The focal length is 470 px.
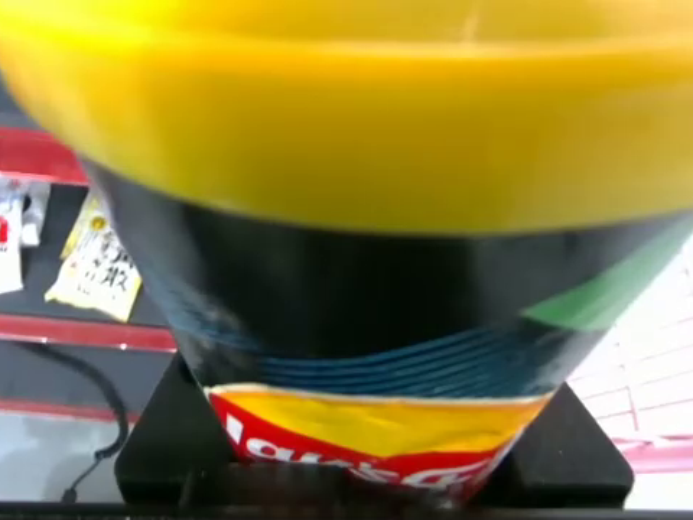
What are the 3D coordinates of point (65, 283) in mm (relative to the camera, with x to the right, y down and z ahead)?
(-418, 36, 675)

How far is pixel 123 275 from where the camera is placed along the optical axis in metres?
0.69

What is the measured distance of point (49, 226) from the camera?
2.405 feet

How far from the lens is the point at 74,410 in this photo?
3.208ft

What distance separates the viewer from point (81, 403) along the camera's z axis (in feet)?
3.23

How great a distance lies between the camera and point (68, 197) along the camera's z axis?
0.76 meters

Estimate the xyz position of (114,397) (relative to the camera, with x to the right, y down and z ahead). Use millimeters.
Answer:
(-505, 301, 998)

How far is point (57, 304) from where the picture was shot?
0.68m

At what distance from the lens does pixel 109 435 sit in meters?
1.03

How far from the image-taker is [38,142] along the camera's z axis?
0.32m

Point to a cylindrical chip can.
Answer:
[380,289]
